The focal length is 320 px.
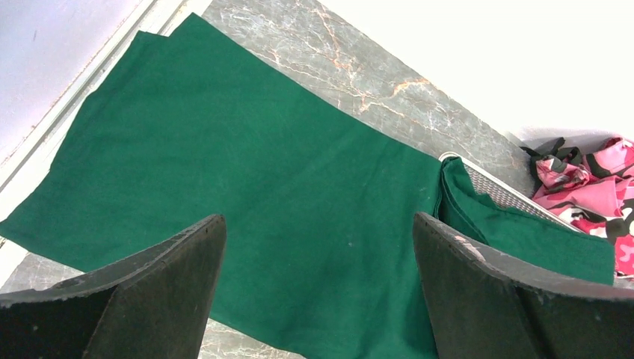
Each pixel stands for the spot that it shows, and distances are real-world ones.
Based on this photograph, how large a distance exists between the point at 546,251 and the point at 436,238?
19.09 inches

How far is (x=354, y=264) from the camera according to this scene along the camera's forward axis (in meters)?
0.387

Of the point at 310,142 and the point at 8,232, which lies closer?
the point at 8,232

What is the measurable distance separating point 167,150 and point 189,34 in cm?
15.2

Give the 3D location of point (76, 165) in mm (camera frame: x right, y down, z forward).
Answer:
(-253, -15, 330)

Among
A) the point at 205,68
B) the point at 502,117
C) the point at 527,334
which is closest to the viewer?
the point at 527,334

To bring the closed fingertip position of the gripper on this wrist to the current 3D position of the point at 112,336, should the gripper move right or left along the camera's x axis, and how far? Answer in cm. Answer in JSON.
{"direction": "left", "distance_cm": 4.3}

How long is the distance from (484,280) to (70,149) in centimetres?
39.6

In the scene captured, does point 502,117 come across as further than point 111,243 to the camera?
Yes

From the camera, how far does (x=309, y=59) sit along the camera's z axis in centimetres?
44.7

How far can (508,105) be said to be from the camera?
1.732ft

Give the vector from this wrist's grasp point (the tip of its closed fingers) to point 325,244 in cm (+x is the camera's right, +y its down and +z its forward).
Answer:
(0.6, 6.1, 25.6)

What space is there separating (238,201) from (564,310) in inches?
13.79

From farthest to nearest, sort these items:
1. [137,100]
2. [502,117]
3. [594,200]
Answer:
1. [502,117]
2. [594,200]
3. [137,100]

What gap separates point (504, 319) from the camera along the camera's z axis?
0.244 feet

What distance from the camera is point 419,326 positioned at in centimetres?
35.8

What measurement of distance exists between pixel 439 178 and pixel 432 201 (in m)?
0.033

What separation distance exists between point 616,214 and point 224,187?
0.541 metres

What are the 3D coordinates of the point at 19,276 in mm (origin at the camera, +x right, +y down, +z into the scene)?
(-282, 89, 299)

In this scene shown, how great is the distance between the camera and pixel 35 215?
0.310 meters

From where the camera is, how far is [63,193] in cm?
32.1

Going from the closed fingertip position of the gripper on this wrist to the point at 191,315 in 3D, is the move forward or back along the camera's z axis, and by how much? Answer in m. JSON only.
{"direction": "back", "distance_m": 0.041}

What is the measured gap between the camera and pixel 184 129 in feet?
1.213

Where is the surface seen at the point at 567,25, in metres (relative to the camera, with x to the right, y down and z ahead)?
(0.297, -0.188, 0.387)

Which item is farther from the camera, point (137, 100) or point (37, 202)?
point (137, 100)

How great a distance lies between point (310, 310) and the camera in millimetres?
380

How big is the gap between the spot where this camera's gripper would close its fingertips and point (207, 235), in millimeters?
49
